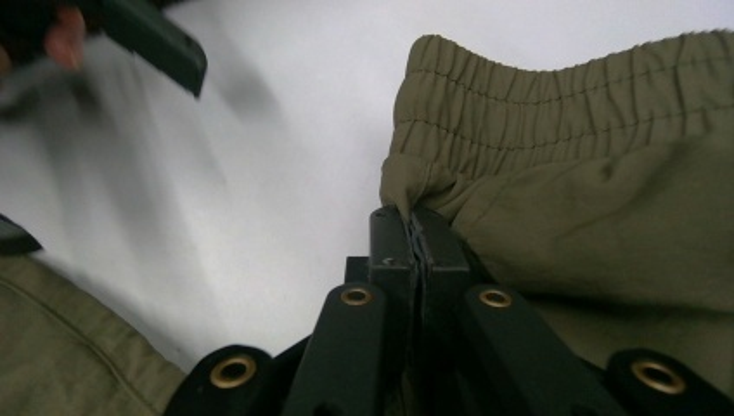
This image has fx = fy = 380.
closer to camera (pixel (38, 85) vs the elastic cuff at pixel (554, 96))	the elastic cuff at pixel (554, 96)
sensor-to-pixel (334, 193) distance	16.4 cm
pixel (45, 262) z distance from camera	16.2 cm
Distance (pixel (445, 91), the elastic cuff at pixel (554, 96))	4.6 cm
pixel (208, 323) depth	14.3 cm
pixel (286, 260) camera distance	15.2 cm
viewer distance to pixel (565, 123)	14.5 cm
pixel (445, 91) depth (from camera)	13.7 cm
